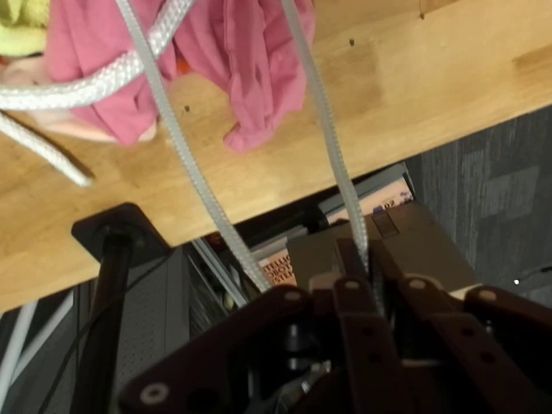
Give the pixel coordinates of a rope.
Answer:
(330, 135)

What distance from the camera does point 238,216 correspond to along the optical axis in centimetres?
48.9

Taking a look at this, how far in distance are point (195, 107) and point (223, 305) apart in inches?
60.08

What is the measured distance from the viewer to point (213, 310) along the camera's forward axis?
1.69 meters

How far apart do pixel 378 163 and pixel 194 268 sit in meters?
1.25

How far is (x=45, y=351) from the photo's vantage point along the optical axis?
1262 mm

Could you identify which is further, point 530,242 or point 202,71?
point 530,242

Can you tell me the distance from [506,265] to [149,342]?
186.9 centimetres

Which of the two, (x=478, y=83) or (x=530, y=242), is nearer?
(x=478, y=83)

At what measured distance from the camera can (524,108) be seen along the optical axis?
45.7cm

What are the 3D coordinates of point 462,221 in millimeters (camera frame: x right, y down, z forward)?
(858, 68, 1924)

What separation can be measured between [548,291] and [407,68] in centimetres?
259.1

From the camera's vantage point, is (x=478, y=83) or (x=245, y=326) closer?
(x=245, y=326)

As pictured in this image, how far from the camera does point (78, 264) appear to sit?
1.613ft

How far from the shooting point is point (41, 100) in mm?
238

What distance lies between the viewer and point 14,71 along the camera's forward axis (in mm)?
244

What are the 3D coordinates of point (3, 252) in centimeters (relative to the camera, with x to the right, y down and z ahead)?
(-29.5, 5.0, 46.4)

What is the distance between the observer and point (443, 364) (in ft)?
0.31
